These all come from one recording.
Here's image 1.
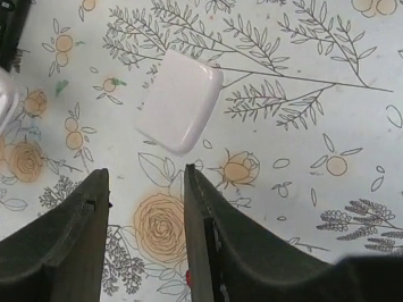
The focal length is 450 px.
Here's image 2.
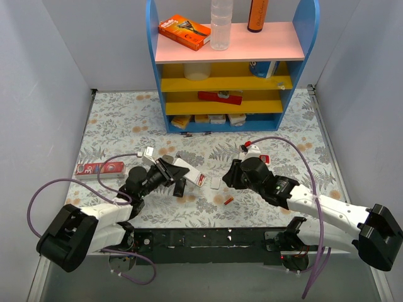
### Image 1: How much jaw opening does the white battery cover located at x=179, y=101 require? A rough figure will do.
Approximately 0.04 meters.

